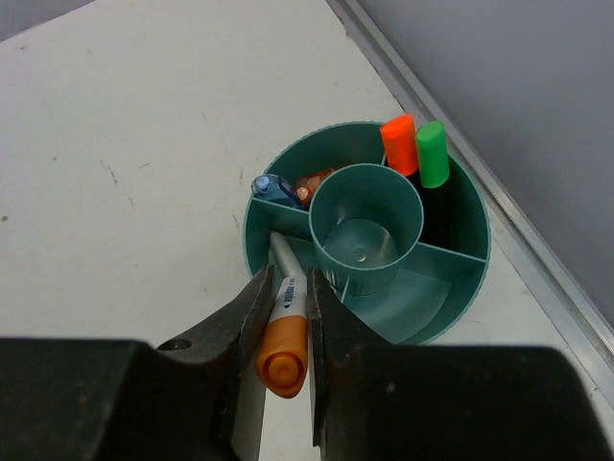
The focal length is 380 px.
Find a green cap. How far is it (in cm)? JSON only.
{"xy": [434, 162], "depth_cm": 21.3}
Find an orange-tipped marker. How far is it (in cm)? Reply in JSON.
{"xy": [282, 359], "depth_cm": 8.9}
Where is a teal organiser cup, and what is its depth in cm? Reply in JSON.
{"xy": [366, 210], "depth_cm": 27.8}
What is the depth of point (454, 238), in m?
0.252
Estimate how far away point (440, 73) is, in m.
0.374
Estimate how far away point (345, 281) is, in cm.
22.7
